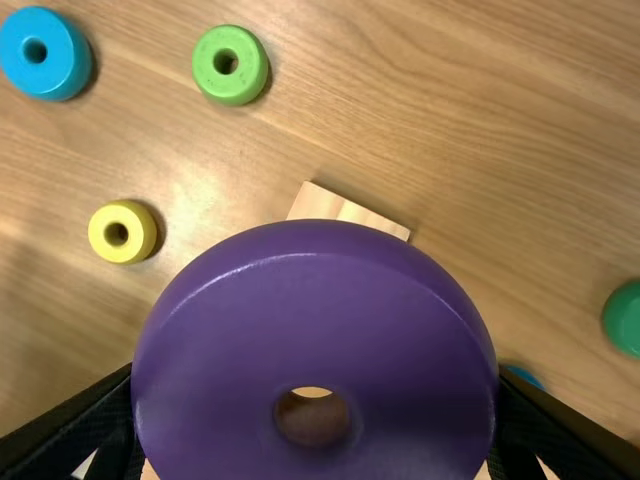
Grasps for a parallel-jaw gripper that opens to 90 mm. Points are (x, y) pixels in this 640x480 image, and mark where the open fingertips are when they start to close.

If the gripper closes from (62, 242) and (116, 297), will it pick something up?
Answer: No

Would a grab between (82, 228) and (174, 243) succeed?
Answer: Yes

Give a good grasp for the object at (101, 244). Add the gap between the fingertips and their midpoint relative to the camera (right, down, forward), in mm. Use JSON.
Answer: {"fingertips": [[118, 187], [139, 275]], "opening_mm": 69, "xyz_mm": [-142, -8, 298]}

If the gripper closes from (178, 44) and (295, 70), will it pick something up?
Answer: Yes

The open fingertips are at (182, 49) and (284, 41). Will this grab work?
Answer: Yes

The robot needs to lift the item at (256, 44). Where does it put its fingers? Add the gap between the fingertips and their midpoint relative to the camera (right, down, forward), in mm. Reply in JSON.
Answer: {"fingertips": [[196, 106], [273, 34]], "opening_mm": 75, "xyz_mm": [-57, -123, 278]}

